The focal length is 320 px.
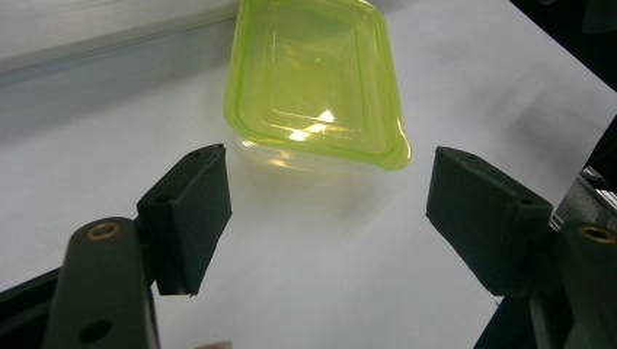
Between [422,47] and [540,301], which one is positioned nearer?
[540,301]

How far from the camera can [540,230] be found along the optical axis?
73 mm

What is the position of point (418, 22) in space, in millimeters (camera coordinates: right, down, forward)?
(123, -171, 353)

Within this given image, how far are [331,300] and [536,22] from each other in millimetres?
528

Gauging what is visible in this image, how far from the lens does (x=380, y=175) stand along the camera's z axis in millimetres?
240

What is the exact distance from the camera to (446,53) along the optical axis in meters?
0.343

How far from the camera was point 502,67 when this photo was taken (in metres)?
0.369

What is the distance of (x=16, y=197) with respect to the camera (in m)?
0.160

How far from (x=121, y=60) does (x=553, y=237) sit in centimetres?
25.0

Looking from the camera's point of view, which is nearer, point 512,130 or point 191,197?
point 191,197

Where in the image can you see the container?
[316,76]

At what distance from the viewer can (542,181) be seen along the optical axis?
30.0 cm

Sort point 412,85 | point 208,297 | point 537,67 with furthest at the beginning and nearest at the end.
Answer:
point 537,67 > point 412,85 > point 208,297

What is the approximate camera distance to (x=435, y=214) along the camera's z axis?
103 mm

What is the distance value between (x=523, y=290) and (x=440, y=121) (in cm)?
23.6

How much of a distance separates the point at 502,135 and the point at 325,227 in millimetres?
222

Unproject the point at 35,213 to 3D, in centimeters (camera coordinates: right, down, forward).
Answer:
(-13.9, 1.9, 15.9)

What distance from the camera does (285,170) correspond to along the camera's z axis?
0.217 metres
